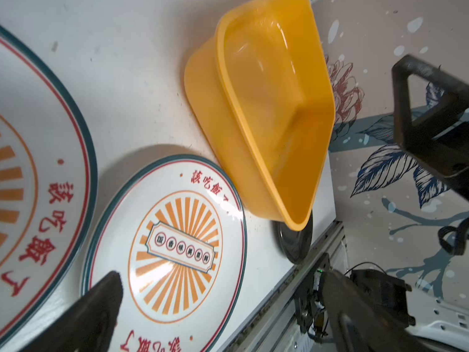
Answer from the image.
Relative to the claw's center line in the wrist camera, how far up or down is the yellow plastic bin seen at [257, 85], in centimeters? A rough figure will do.
=> up 3 cm
gripper to the lettered plate seen at [170, 236]: go left or go right?
=> left
On which side, left or right, of the fingers is the yellow plastic bin?
=> right
How far ahead, along the approach direction, is the lettered plate seen at [170, 236] from the gripper fingers, in centimeters? A rough figure will do.
=> 9 cm
